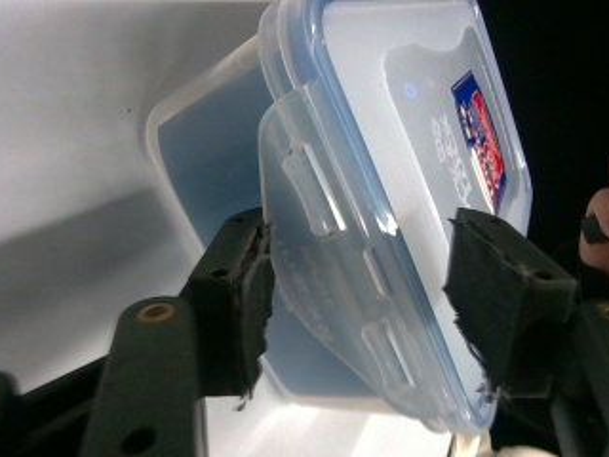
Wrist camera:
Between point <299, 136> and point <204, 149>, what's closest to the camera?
point <299, 136>
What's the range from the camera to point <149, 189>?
0.121 meters
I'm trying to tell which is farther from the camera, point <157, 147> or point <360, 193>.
point <157, 147>
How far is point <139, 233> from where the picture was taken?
0.116 meters
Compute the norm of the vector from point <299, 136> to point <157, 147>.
0.056 meters
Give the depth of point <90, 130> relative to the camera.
0.111 meters
